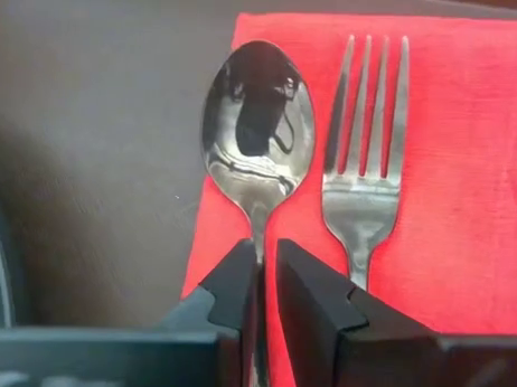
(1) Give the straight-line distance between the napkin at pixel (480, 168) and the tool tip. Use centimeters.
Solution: 7
